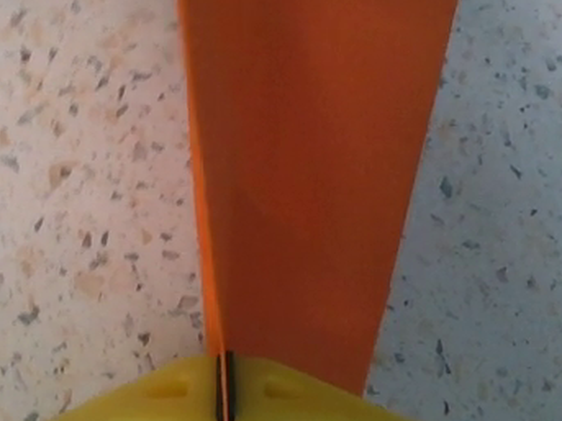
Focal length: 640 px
> How far is point (x=533, y=74) from me, looking through this camera (centimeters)?
15.0cm
> What's the distance between point (x=374, y=395) and point (x=0, y=411) (centimeters)?
6.8cm
> From the camera's viewpoint, is point (x=374, y=395) closer in than point (x=35, y=416)?
No
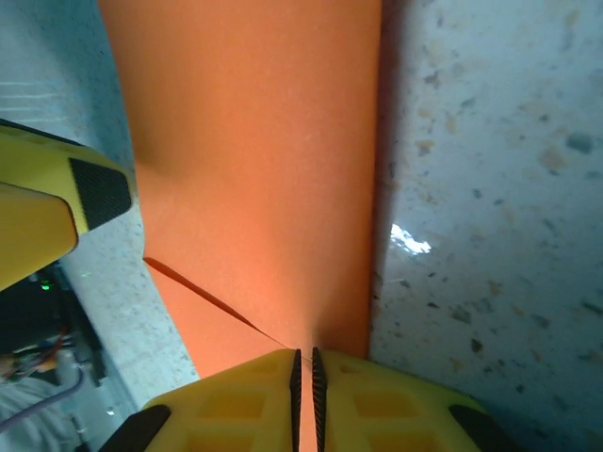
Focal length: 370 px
> How far is point (x=220, y=312) from me, looking through this camera (centimeters)?
12.7cm
> What's the distance between point (x=548, y=369) and point (x=200, y=87) (centimeters)?
9.7cm
> From the camera's viewpoint, is point (x=200, y=87) closer in than point (x=435, y=403)?
No
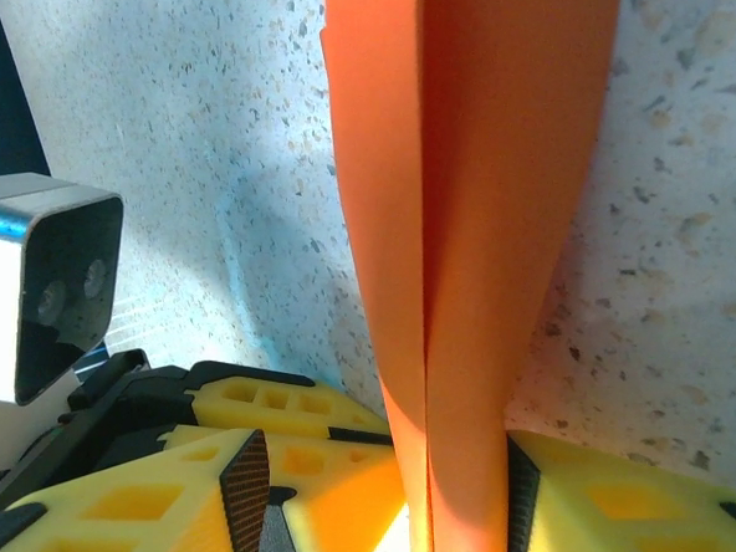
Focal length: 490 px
> How far is point (x=297, y=446) from me, looking through this camera (centimeters)?
12.7cm
> What's the distance between point (x=652, y=434) and point (x=706, y=296) (centimeters)?
2.7cm
> From the camera's viewpoint, is point (x=706, y=296) closer in than point (x=76, y=126)?
Yes
